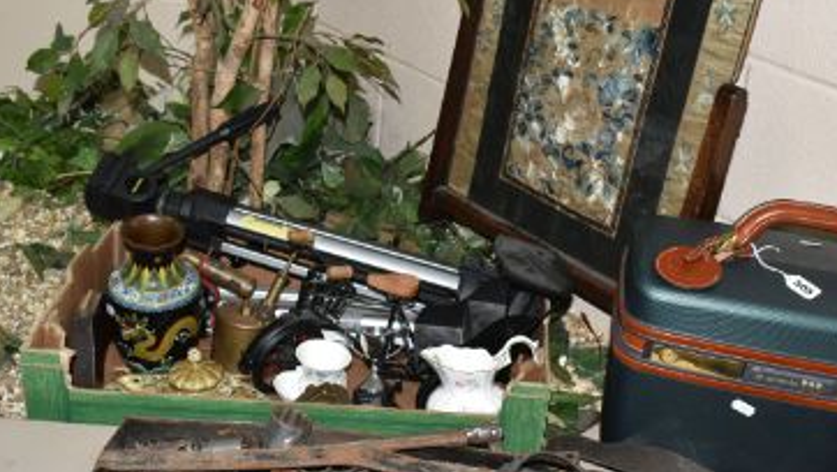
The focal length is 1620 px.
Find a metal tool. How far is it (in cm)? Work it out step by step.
Position in the image: (304, 450)
Opposite edges: (100, 459), (498, 440)
Apparent size = √((498 − 100)² + (459 − 440)²) = 398 px
Physical size ≈ 34.8 cm
Distance from the camera = focal length × physical size ÷ apparent size = 1620 × 34.8 ÷ 398 = 141.6 cm
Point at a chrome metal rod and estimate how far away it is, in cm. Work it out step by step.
Position in the image: (345, 248)
Opposite edges: (227, 216), (458, 281)
Apparent size = √((458 − 227)² + (281 − 216)²) = 240 px
Physical size ≈ 24.5 cm
Distance from the camera = focal length × physical size ÷ apparent size = 1620 × 24.5 ÷ 240 = 165.4 cm
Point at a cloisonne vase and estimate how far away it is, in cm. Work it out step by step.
Position in the image: (153, 295)
Opposite edges: (153, 214), (156, 371)
Apparent size = √((156 − 153)² + (371 − 214)²) = 157 px
Physical size ≈ 15.2 cm
Distance from the camera = focal length × physical size ÷ apparent size = 1620 × 15.2 ÷ 157 = 156.8 cm
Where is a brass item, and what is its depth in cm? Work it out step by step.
Position in the image: (243, 322)
Opposite edges: (213, 359), (294, 255)
Apparent size = √((294 − 213)² + (359 − 255)²) = 132 px
Physical size ≈ 13.1 cm
Distance from the camera = focal length × physical size ÷ apparent size = 1620 × 13.1 ÷ 132 = 160.8 cm
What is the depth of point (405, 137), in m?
2.027
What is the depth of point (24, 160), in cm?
186.5
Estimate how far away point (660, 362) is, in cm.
146.4
